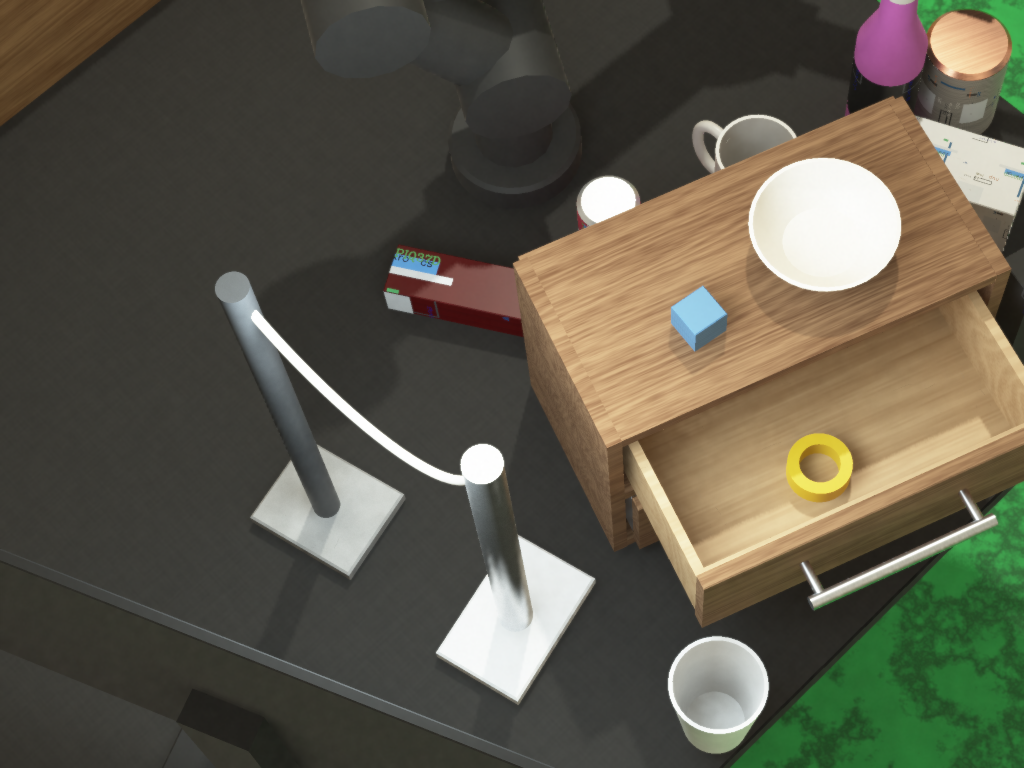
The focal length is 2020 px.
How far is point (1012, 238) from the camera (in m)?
1.785
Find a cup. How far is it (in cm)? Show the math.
Pixel: (717, 692)
Edges: (700, 639), (740, 740)
Span in the image = √((740 − 700)² + (740 − 639)²) = 109 px
Actual span ≈ 8.3 cm
Distance from the camera = focal length × actual span ÷ span in the image = 2020 × 8.3 ÷ 109 = 153.8 cm
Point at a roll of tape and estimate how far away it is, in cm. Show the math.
Pixel: (820, 447)
Edges: (819, 433), (819, 501)
Span in the image = 501 − 433 = 68 px
Actual span ≈ 5.4 cm
Distance from the camera = focal length × actual span ÷ span in the image = 2020 × 5.4 ÷ 68 = 160.4 cm
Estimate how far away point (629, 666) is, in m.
1.649
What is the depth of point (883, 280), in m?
1.523
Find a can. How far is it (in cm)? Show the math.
Pixel: (964, 69)
Edges: (946, 124), (978, 10)
Span in the image = √((978 − 946)² + (124 − 10)²) = 118 px
Actual span ≈ 10.3 cm
Distance from the camera = focal length × actual span ÷ span in the image = 2020 × 10.3 ÷ 118 = 176.3 cm
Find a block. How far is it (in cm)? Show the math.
Pixel: (699, 318)
Edges: (685, 298), (713, 338)
Span in the image = √((713 − 685)² + (338 − 298)²) = 49 px
Actual span ≈ 3.7 cm
Distance from the camera = focal length × actual span ÷ span in the image = 2020 × 3.7 ÷ 49 = 152.5 cm
